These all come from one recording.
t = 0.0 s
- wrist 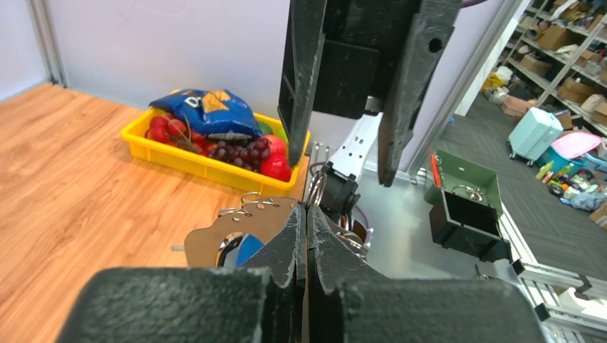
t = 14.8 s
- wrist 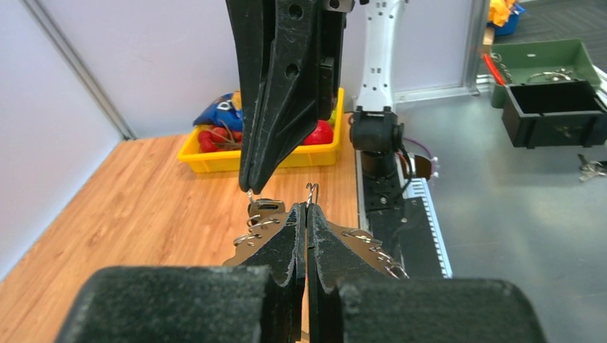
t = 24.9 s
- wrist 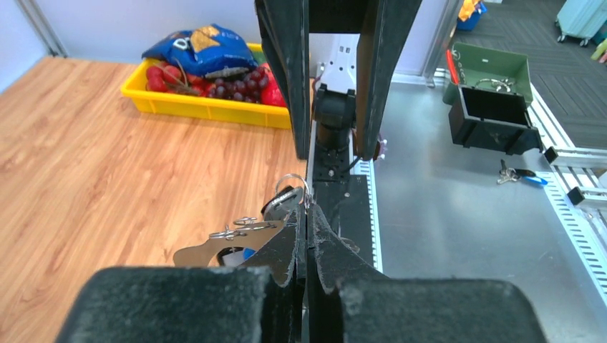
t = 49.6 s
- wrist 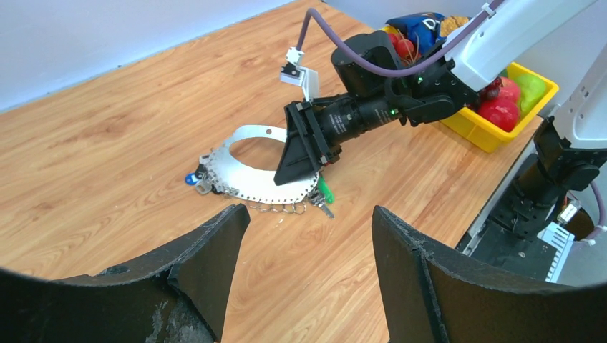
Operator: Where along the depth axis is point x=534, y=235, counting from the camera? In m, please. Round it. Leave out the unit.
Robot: 0.47
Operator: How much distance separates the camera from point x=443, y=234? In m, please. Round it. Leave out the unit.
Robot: 0.47
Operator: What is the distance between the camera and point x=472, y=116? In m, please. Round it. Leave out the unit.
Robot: 0.55
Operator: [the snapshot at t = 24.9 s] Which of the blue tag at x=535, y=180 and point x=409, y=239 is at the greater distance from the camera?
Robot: blue tag at x=535, y=180
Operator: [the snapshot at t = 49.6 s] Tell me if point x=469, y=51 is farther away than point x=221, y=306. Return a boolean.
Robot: True
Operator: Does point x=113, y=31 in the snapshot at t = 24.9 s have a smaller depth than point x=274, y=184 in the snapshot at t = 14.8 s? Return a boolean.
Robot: False
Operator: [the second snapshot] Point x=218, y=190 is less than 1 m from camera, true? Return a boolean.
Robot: True
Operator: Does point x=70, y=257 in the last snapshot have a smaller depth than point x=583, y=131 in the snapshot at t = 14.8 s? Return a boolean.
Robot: True
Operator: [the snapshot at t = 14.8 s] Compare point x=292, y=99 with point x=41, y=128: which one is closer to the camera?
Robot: point x=292, y=99
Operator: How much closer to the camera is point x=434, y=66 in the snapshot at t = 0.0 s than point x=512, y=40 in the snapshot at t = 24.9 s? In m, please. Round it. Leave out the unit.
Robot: 2.71
